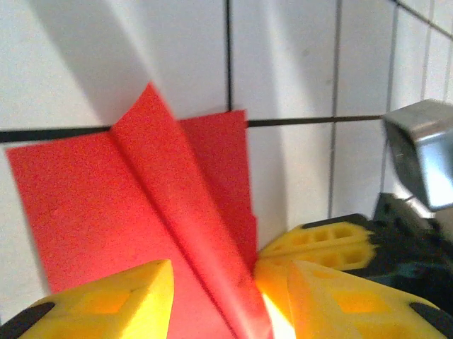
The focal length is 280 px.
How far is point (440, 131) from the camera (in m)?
0.107
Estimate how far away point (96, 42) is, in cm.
9.4
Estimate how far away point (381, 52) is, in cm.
23.8
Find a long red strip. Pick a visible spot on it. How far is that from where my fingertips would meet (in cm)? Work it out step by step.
Where the fingertips would meet: pixel (229, 272), depth: about 9.4 cm
Long red strip: pixel (146, 132), depth: about 10.6 cm
Forward = object depth - fingertip depth = 10.6 - 9.4 = 1.2 cm
Right of the fingertips: about -3.1 cm
Down from the fingertips: about -4.9 cm
Straight-line distance = sqrt(forward^2 + right^2 + down^2) = sqrt(1.2^2 + (-3.1)^2 + (-4.9)^2) = 5.9 cm
